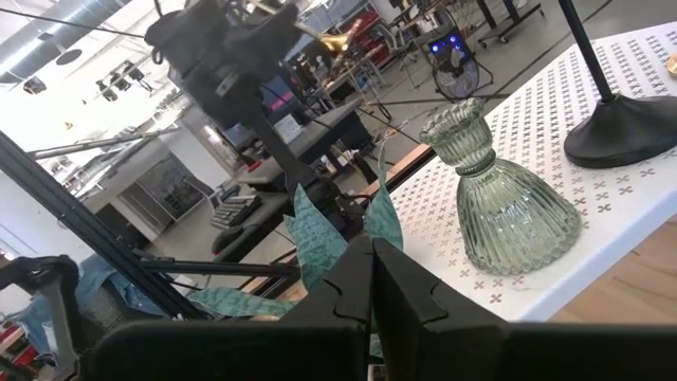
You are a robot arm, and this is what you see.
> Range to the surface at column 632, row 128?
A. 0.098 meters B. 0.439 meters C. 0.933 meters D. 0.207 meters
D.
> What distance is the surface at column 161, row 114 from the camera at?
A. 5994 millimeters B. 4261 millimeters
B.
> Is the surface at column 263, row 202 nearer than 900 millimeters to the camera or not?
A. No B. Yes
A.
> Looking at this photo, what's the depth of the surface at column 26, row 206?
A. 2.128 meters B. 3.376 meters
B.
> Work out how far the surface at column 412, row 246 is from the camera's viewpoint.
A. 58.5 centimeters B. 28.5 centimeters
B.
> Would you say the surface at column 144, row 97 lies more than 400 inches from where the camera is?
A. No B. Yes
A.
